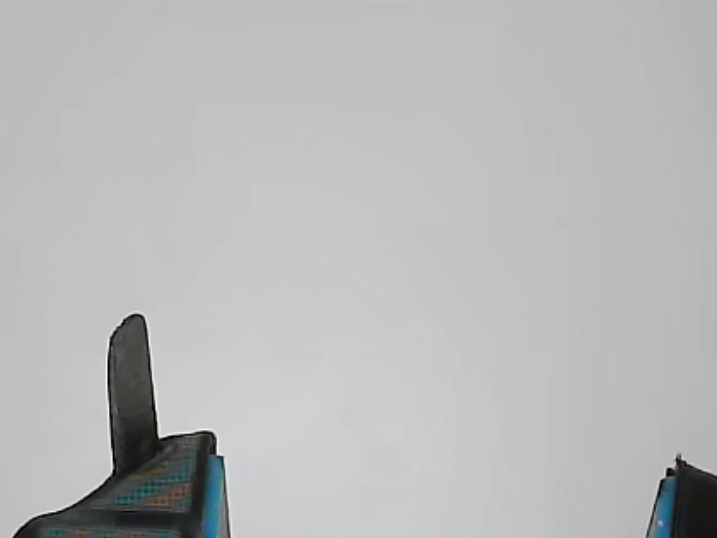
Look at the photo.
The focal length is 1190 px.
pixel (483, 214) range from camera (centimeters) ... 31.6
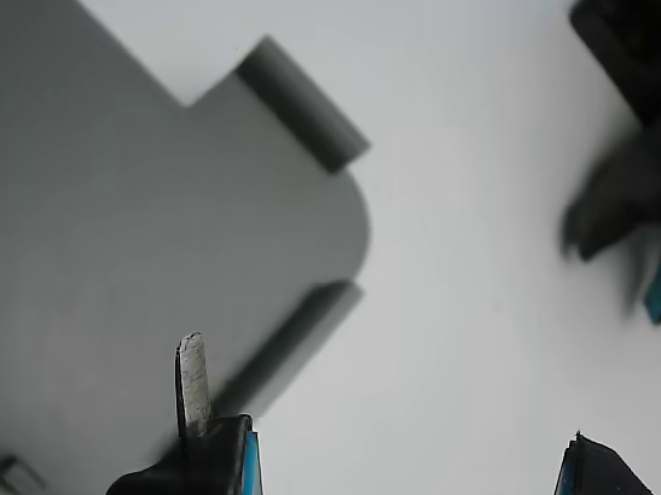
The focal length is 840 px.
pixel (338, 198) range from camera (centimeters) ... 31.5
